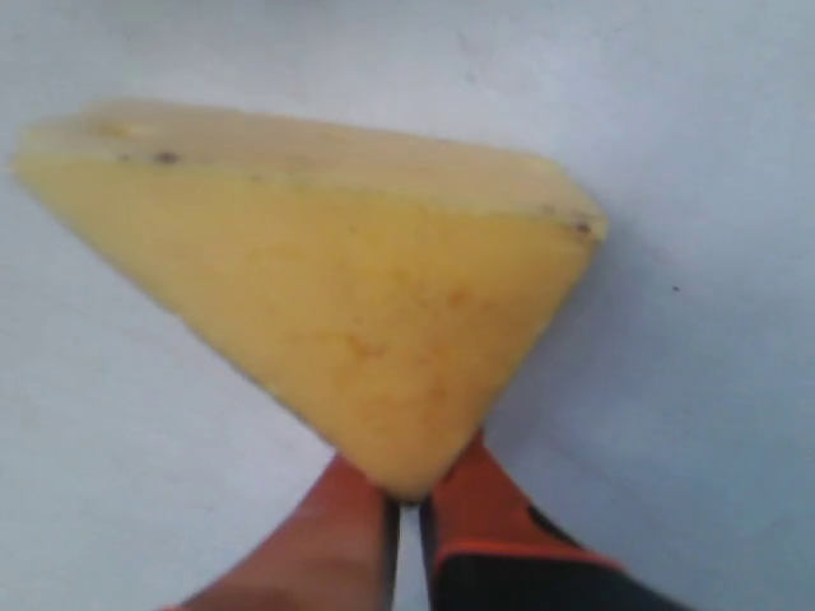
Operator: From the camera's perspective on the wrist, up or down to point at the cheese at pixel (377, 273)?
Robot: Looks like up.
Operator: Which side of the fingers is the cheese at pixel (377, 273) on, and how far over?
Robot: Maybe 5 millimeters left.
